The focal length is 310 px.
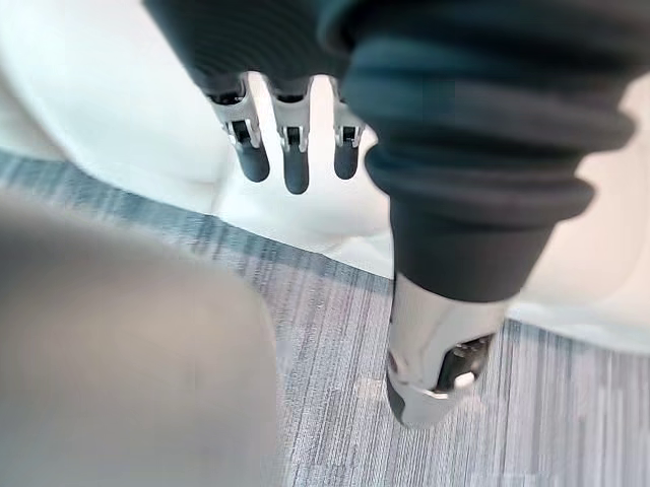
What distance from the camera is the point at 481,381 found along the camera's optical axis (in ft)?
2.676

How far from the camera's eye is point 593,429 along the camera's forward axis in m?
1.006

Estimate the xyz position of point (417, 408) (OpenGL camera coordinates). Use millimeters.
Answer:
(24, -43, -85)

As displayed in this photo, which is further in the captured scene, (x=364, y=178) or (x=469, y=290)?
(x=364, y=178)

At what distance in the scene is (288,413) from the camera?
58.5 cm

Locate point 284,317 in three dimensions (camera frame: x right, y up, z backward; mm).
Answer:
(-95, -130, -607)

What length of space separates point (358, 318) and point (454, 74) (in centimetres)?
65.8

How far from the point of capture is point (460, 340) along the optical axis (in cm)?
6.8

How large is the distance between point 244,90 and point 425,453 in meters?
0.837

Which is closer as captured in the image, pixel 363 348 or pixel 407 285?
pixel 407 285

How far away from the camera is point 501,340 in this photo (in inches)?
34.29

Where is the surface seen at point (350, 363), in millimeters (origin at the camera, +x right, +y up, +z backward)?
(39, -241, -657)

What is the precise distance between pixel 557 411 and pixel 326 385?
79.6 cm

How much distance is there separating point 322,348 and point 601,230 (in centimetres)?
50.1

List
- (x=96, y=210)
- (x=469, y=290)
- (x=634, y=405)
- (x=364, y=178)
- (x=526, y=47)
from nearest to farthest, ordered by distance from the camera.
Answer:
1. (x=526, y=47)
2. (x=469, y=290)
3. (x=364, y=178)
4. (x=96, y=210)
5. (x=634, y=405)

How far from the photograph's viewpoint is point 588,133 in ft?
0.153

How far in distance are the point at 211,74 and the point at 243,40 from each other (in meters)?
0.020

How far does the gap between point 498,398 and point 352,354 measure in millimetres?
476

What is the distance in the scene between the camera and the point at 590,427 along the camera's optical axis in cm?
99.9

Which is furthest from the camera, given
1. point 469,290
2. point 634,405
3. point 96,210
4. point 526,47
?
point 634,405

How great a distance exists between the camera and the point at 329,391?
62.8 cm

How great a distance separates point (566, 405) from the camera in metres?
0.960

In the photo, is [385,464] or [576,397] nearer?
[385,464]
